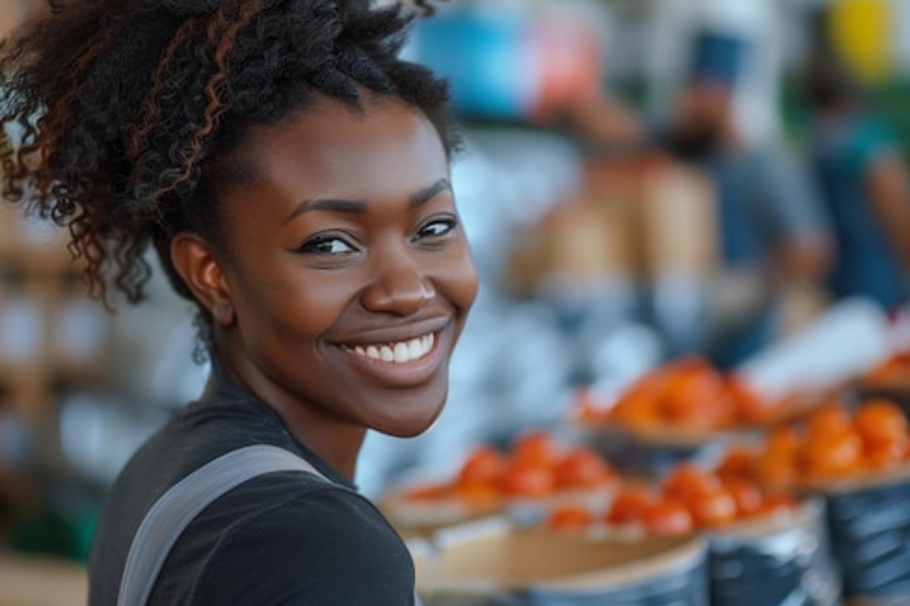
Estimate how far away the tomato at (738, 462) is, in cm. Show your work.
Opposite edges: (715, 469), (756, 469)
True size ≈ 7.4 cm
Size in the image = 756 - 715 = 41 px
Focal length ≈ 1500 px
Distance from the camera = focal length * true size / size in the image = 1500 * 7.4 / 41 = 270.7 cm
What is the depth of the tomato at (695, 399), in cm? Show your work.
Opposite edges: (662, 403), (735, 403)
True size ≈ 16.0 cm
Size in the image = 735 - 662 = 73 px
Distance from the camera = focal length * true size / size in the image = 1500 * 16.0 / 73 = 328.8 cm
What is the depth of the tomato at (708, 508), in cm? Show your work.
Opposite edges: (687, 506), (735, 506)
True size ≈ 7.2 cm
Size in the image = 735 - 687 = 48 px
Distance from the camera = focal length * true size / size in the image = 1500 * 7.2 / 48 = 225.0 cm
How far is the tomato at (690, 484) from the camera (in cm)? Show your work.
Opposite edges: (671, 472), (722, 492)
True size ≈ 8.5 cm
Size in the image = sqrt((722 - 671)^2 + (492 - 472)^2) = 55 px
Distance from the camera = focal length * true size / size in the image = 1500 * 8.5 / 55 = 231.8 cm
